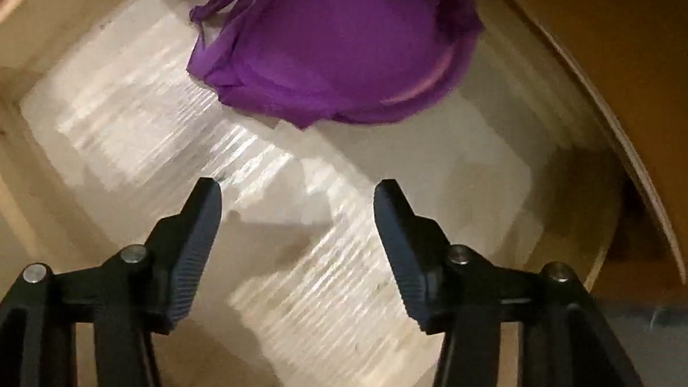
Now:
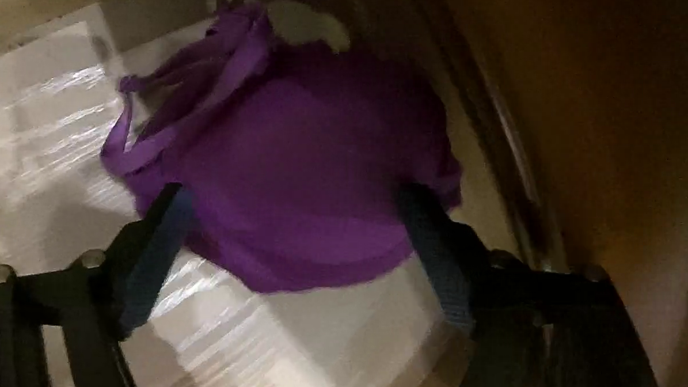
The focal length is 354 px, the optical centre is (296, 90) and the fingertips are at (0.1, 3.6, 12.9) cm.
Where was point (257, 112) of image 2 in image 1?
out of view
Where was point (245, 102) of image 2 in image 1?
out of view
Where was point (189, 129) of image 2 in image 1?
[243, 28]
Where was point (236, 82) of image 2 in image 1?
out of view
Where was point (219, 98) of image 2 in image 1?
out of view
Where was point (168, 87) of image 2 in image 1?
[225, 8]
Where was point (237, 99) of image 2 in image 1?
out of view
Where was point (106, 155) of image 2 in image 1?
[191, 67]
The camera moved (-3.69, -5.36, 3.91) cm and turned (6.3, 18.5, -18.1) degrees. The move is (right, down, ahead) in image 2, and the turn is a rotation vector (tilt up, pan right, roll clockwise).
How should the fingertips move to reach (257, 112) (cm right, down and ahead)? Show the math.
Match in image 1: out of view, so can't triangulate
Estimated depth ≈ 13.5 cm
Right of the camera = (x - centre x) * depth / focal length = (257 - 296) * 13.5 / 354 = -1.5 cm
Down from the camera = (y - centre y) * depth / focal length = (112 - 90) * 13.5 / 354 = 0.8 cm
Offset = (right, down, depth) - fingertips = (-1.5, 0.8, 13.5) - (0.1, 3.6, 12.9) = (-1.6, -2.8, 0.6) cm
Between the fingers? no
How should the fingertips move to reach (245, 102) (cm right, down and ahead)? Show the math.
Match in image 1: out of view, so can't triangulate
Estimated depth ≈ 13.9 cm
Right of the camera = (x - centre x) * depth / focal length = (245 - 296) * 13.9 / 354 = -2.0 cm
Down from the camera = (y - centre y) * depth / focal length = (102 - 90) * 13.9 / 354 = 0.5 cm
Offset = (right, down, depth) - fingertips = (-2.0, 0.5, 13.9) - (0.1, 3.6, 12.9) = (-2.1, -3.1, 1.0) cm
Between the fingers? no
